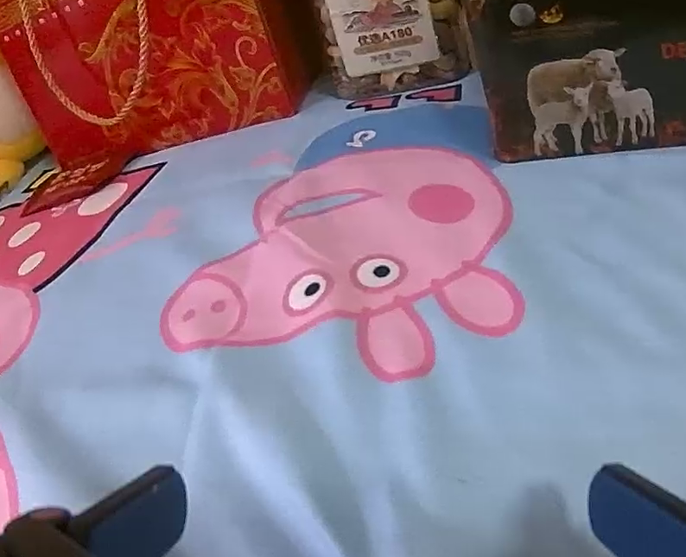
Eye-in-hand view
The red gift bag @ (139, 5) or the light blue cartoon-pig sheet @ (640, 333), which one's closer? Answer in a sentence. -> Of the light blue cartoon-pig sheet @ (640, 333) and the red gift bag @ (139, 5), the camera is closer to the light blue cartoon-pig sheet.
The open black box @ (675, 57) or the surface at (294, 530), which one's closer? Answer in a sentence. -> Of the surface at (294, 530) and the open black box @ (675, 57), the camera is closer to the surface at (294, 530).
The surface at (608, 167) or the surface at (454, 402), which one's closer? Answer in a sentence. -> Of the surface at (454, 402) and the surface at (608, 167), the camera is closer to the surface at (454, 402).
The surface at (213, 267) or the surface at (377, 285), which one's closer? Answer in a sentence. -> Of the surface at (377, 285) and the surface at (213, 267), the camera is closer to the surface at (377, 285).
